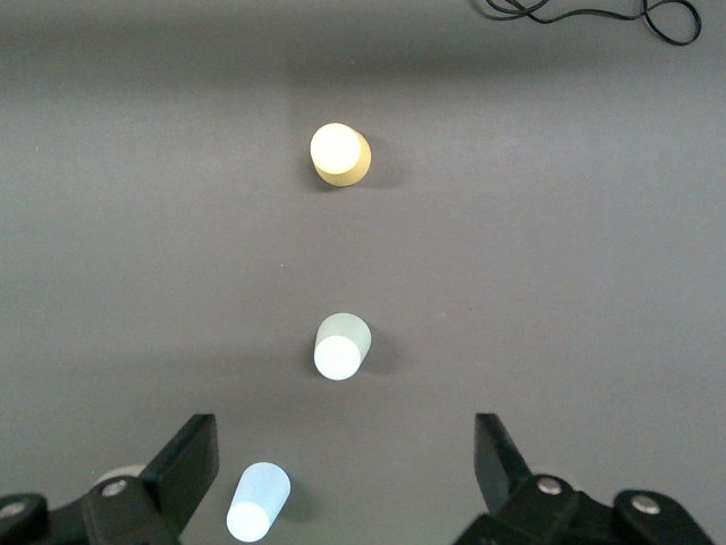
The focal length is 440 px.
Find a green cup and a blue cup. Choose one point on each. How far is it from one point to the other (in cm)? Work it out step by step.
Green cup: at (343, 348), depth ≈ 52.0 cm
Blue cup: at (258, 501), depth ≈ 57.2 cm
Gap in the image plane ≈ 24.0 cm
Depth gap = 57.2 − 52.0 = 5.2 cm
Straight-line distance = √(gap in the image plane² + depth gap²) = √(24.0² + 5.2²) = 24.6 cm
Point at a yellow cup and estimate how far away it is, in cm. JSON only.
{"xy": [340, 154], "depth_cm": 49.3}
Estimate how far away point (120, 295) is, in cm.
62.0
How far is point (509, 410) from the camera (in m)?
0.62
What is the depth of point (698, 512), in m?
0.63
